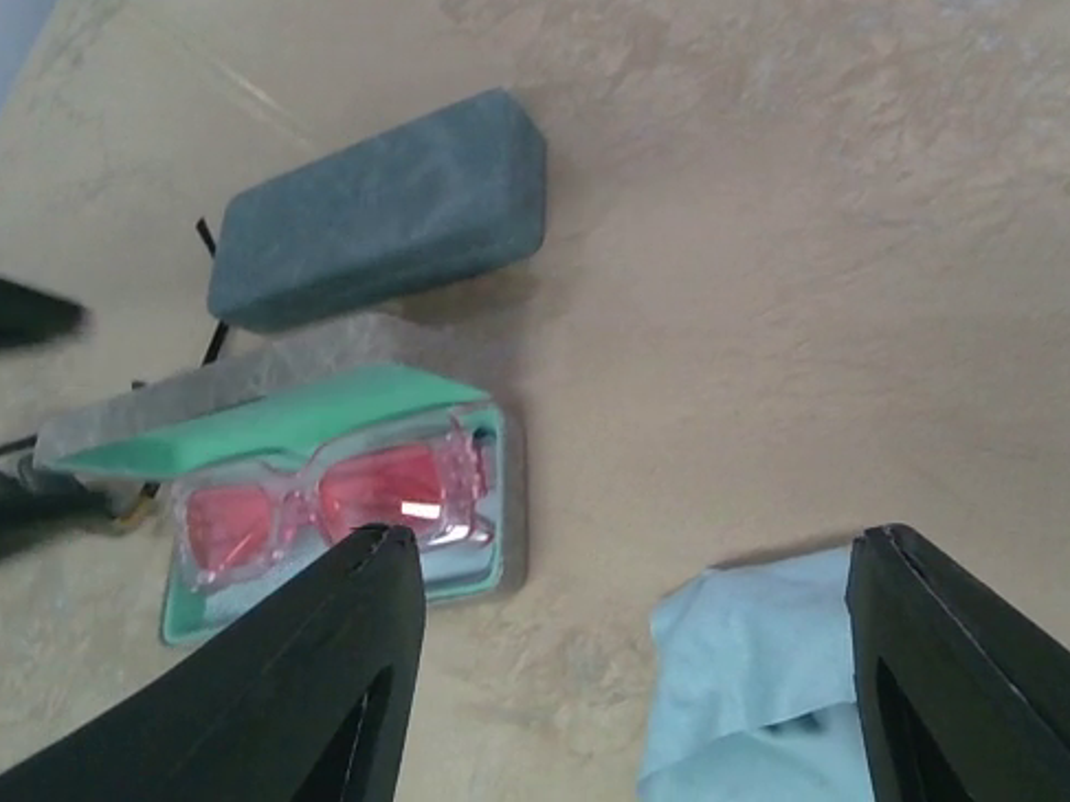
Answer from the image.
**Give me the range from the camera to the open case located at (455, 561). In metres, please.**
0.299

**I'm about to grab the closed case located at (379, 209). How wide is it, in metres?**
0.071

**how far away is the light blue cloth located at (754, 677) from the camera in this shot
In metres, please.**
0.228

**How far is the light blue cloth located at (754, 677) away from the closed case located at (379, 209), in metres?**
0.228

